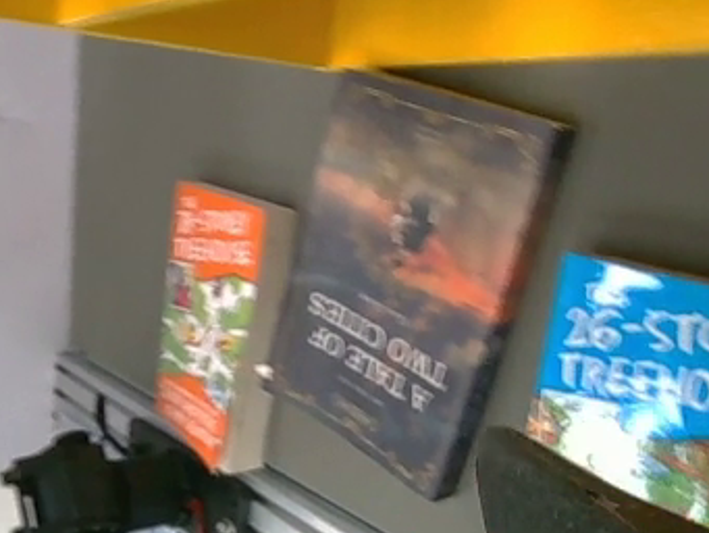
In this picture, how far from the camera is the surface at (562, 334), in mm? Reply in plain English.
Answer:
Approximately 388 millimetres.
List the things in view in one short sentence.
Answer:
There are three books on a grey surface, a yellow panel along the top, and black and metallic equipment parts near the bottom.
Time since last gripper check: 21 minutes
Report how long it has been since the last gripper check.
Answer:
21 minutes
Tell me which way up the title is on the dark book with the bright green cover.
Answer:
Its cover isn't green; it's dark with orange-red, and the title is upside down.
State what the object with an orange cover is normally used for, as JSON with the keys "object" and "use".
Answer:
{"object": "book", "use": "reading"}
